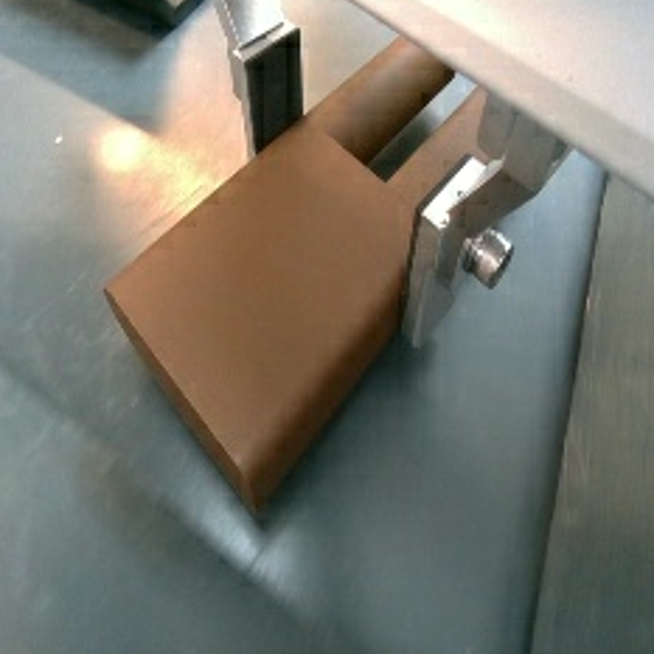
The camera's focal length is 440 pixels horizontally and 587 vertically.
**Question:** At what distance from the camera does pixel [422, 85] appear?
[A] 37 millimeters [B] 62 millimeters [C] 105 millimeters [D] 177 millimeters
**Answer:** D

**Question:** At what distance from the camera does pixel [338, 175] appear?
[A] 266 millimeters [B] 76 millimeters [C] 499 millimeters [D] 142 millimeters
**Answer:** D

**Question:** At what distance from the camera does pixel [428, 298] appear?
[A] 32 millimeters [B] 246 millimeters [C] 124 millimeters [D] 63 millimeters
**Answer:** C

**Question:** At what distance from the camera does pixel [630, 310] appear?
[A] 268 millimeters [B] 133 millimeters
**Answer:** B

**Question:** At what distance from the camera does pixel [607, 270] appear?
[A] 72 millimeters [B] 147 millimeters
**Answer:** B

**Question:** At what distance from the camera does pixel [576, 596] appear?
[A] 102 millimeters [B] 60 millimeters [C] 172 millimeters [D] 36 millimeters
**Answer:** A

